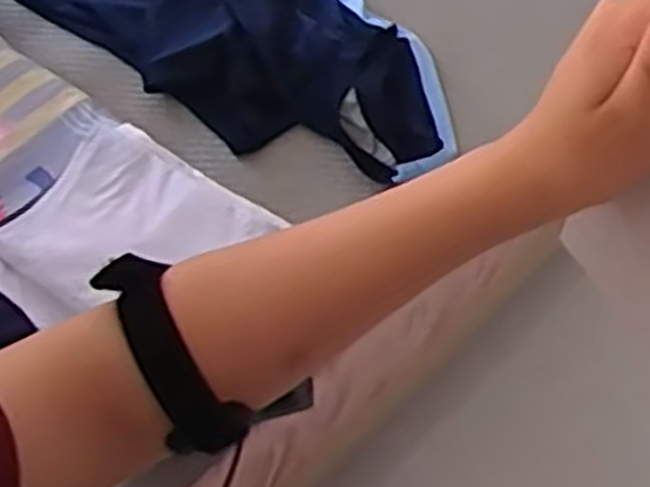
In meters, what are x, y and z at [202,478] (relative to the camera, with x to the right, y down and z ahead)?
(-0.129, 0.245, 1.037)

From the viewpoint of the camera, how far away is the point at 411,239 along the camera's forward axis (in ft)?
1.255

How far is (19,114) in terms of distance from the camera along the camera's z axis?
3.812 feet

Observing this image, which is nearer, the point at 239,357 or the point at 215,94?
the point at 239,357

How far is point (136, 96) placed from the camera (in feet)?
4.011

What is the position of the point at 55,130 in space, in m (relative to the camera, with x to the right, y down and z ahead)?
(-0.330, -0.140, 1.142)

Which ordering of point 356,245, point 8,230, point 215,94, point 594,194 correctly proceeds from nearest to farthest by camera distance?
point 594,194
point 356,245
point 8,230
point 215,94

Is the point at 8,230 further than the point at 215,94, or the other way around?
the point at 215,94

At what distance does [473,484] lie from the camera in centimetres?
239.5

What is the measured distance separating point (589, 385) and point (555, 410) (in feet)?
0.362

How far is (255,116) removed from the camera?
46.87 inches

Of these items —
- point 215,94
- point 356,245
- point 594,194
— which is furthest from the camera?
point 215,94

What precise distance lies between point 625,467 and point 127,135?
65.06 inches

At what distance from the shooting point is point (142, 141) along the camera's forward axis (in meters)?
1.065

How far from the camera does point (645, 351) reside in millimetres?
2214

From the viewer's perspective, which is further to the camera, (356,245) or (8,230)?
(8,230)

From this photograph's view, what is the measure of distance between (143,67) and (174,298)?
0.870m

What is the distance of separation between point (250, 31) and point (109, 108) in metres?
0.210

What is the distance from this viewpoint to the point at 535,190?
1.154 feet

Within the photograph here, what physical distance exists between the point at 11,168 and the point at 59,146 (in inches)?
2.38

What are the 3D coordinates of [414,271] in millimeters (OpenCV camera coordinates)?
(38, 11, 387)

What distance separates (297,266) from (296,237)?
1.3 cm

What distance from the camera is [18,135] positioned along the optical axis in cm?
114.8
